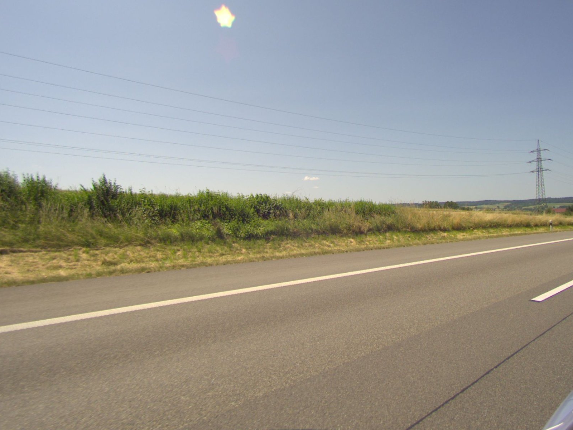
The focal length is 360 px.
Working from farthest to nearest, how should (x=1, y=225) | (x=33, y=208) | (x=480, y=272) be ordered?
(x=33, y=208)
(x=1, y=225)
(x=480, y=272)

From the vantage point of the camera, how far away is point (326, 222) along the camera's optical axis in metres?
19.0

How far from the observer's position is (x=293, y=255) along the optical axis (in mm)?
12922

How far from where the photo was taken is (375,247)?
51.3 ft

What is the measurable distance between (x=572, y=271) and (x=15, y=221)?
52.5ft

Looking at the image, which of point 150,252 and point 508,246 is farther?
point 508,246

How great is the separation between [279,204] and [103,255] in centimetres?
913

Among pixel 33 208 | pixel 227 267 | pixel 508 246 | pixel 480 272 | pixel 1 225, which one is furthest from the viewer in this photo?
pixel 508 246

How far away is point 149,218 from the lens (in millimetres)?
13915

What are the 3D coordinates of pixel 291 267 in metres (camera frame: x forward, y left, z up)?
(10.17, -0.14, -1.43)

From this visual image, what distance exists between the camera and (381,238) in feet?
65.2

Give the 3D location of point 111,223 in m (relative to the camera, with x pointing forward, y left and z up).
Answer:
(13.14, 6.29, -0.28)

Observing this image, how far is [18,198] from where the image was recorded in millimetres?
12131

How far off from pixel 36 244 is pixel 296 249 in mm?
9029

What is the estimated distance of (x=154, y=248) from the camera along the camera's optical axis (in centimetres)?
1261

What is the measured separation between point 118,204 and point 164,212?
5.93 ft

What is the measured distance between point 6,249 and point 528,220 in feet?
136

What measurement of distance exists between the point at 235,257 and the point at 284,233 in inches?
199

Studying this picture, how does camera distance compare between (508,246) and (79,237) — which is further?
(508,246)

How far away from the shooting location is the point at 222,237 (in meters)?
14.6

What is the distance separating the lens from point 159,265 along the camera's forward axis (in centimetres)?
1007

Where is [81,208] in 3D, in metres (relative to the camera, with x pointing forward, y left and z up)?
(13.15, 7.35, 0.25)
